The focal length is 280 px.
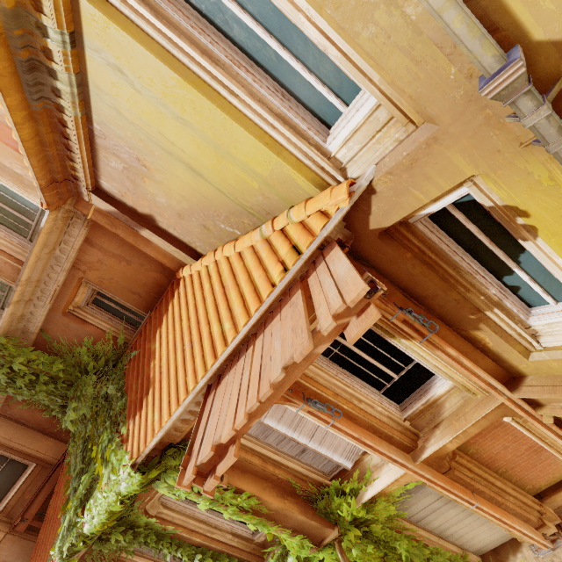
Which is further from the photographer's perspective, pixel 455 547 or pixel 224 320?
pixel 455 547

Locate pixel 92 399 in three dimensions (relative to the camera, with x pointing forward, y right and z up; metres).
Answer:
(6.96, -4.67, -2.93)

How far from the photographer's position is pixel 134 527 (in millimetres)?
6332

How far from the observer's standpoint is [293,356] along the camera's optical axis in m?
2.66

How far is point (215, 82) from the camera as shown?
9.61ft

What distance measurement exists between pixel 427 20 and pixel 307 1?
0.91m

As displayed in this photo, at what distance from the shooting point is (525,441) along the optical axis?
605cm

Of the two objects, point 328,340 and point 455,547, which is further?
point 455,547

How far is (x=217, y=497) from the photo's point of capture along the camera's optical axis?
534 cm

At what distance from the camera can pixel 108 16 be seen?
2721mm

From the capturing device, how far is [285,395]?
4613 millimetres

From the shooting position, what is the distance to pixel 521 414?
4.81 meters

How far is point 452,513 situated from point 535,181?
791 cm

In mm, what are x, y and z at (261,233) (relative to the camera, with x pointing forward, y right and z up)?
(4074, -286, 694)

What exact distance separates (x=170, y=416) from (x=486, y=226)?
5075 mm

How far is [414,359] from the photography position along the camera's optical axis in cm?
508

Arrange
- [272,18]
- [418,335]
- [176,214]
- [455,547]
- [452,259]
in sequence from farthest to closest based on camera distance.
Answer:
[455,547] → [176,214] → [418,335] → [452,259] → [272,18]

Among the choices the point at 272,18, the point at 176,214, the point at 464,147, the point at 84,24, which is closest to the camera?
the point at 464,147

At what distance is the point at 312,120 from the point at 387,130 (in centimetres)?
86

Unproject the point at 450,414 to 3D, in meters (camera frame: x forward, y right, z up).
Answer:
(5.35, 3.23, -2.53)

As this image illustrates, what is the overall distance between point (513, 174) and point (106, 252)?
7156 millimetres

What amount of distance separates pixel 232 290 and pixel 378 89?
300 cm
